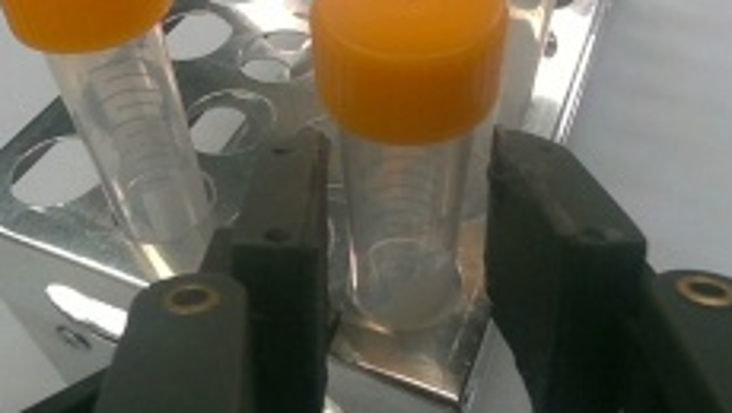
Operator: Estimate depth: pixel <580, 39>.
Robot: 15.7 cm
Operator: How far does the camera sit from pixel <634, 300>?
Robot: 7.6 cm
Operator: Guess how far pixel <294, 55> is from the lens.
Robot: 15.5 cm
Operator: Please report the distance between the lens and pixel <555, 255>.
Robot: 7.7 cm
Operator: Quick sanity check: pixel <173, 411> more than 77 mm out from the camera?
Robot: no
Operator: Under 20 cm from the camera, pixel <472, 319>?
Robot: yes
